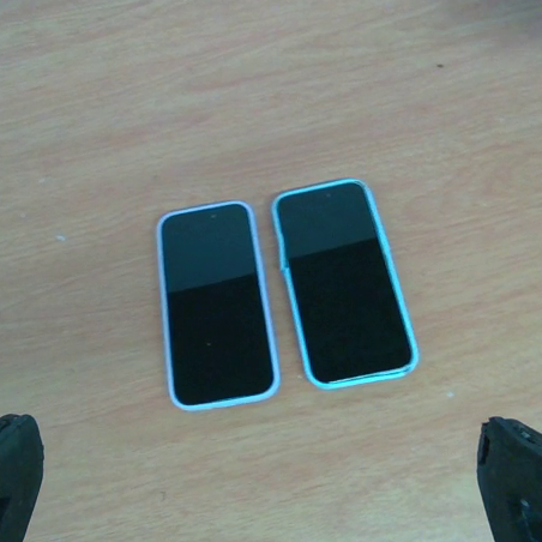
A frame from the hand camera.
Does the pale blue case near 408,369 have to shift right or left so it's in the horizontal middle of the photo? Return JSON.
=> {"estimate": "left"}
Is the phone near 349,311 farther than 190 millimeters from the gripper's fingertips by straight-line distance? Return JSON.
=> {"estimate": true}
moving the gripper 300 millimeters forward: do the fingertips end up past the pale blue case near 408,369? Return JSON.
=> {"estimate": true}
